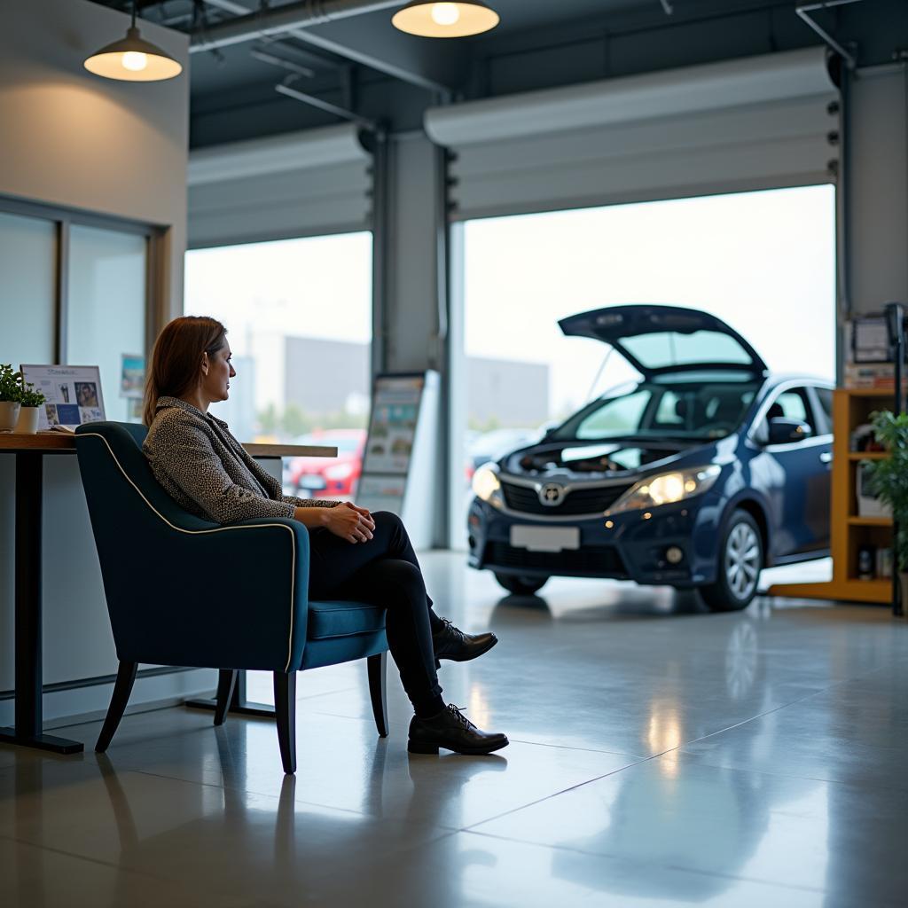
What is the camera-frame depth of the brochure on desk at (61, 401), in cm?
392.2
